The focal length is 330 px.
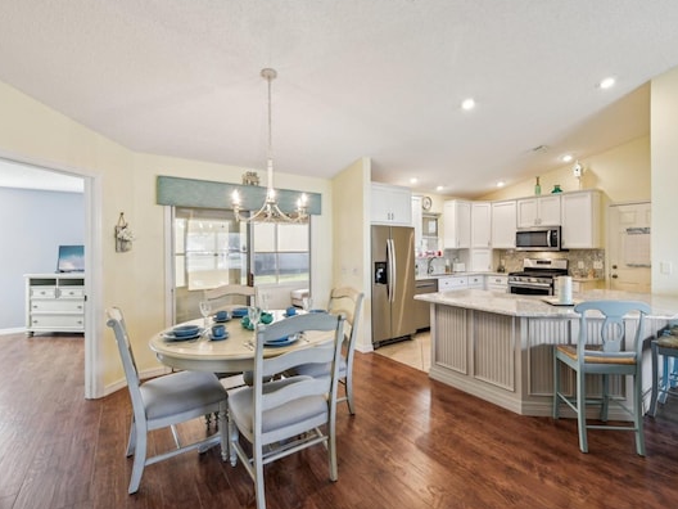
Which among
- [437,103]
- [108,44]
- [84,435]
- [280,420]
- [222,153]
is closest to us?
[280,420]

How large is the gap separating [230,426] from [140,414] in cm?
53

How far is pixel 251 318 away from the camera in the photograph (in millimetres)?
2440

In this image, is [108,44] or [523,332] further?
[523,332]

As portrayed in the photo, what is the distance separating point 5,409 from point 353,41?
4098mm

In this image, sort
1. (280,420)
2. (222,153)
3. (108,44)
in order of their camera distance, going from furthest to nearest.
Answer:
(222,153), (108,44), (280,420)

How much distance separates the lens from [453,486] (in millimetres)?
1830

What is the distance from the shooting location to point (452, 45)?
7.84 feet

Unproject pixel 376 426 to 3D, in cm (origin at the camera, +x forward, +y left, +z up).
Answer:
(253, -30, -131)

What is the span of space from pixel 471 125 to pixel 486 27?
147 cm

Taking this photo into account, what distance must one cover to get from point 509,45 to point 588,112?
1.89m

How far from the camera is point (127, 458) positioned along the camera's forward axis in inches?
88.8

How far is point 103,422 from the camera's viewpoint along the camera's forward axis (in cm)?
276

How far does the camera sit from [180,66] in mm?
2418

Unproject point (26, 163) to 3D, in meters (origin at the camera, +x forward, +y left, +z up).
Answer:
(2.65, 2.31, 0.68)

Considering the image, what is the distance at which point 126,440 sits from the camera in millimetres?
2486

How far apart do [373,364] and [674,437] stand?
2.61m

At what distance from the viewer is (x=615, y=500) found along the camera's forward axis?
1637mm

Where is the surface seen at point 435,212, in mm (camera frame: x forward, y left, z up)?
(6208, -1881, 804)

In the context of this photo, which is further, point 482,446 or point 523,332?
point 523,332

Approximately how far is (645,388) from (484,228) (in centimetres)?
386

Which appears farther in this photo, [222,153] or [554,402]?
[222,153]

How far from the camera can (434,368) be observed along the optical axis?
338cm
